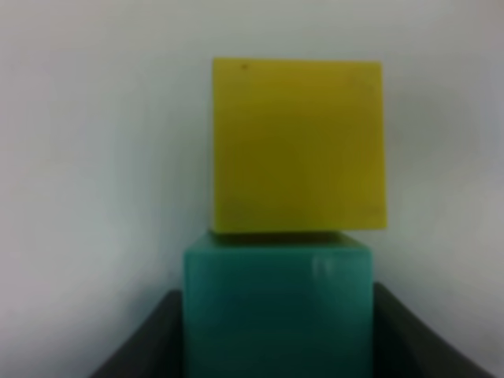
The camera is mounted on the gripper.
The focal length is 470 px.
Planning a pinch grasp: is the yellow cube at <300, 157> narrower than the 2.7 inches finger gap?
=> yes
